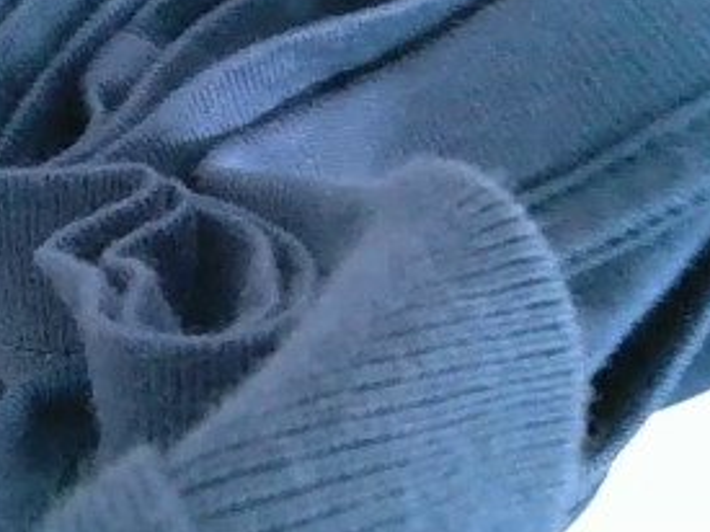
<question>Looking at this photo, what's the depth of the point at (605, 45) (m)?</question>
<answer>about 0.111 m</answer>
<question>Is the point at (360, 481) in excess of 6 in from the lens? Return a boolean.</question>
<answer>false</answer>
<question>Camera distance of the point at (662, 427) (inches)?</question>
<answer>about 15.2 in</answer>
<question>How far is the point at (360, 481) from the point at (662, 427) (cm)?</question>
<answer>about 34.6 cm</answer>
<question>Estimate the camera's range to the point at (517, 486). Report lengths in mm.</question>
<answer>about 69 mm</answer>
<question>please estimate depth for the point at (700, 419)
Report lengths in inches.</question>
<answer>about 16.2 in</answer>
